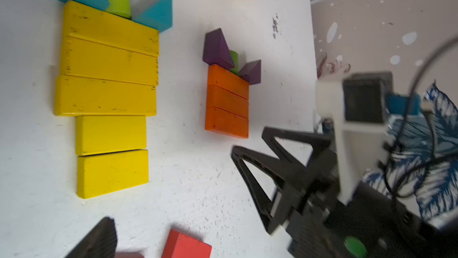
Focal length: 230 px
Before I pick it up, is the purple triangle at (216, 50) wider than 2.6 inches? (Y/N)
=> N
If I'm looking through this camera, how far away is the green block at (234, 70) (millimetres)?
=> 363 millimetres
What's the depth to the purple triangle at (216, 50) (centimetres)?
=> 32 centimetres
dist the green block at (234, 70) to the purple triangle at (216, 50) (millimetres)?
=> 58 millimetres
